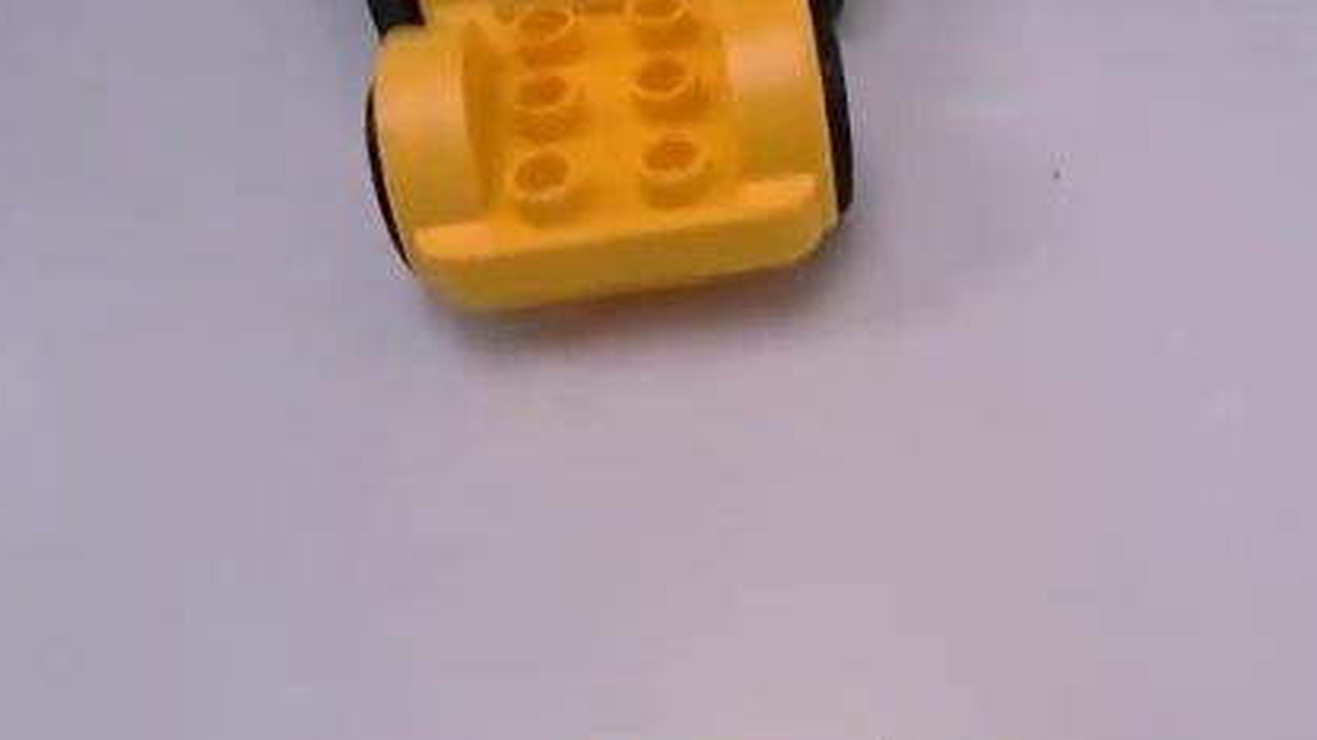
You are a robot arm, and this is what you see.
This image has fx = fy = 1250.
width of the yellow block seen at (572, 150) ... 5.5 centimeters
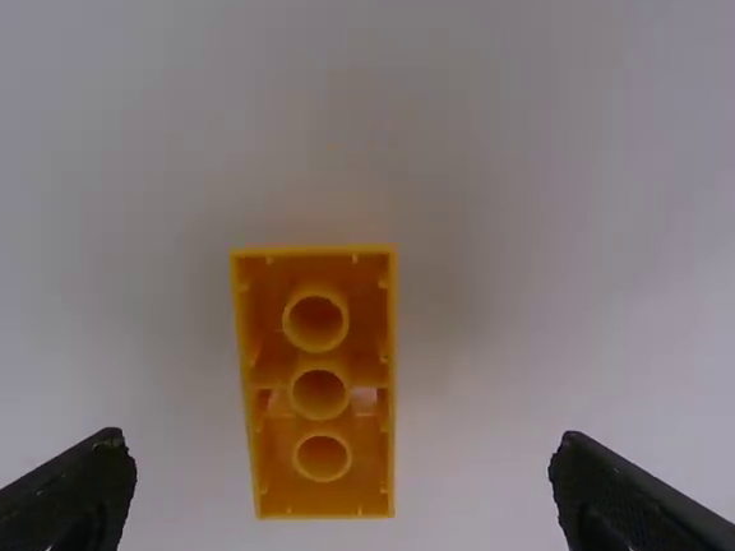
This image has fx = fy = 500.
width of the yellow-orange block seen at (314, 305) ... 3.0 centimeters
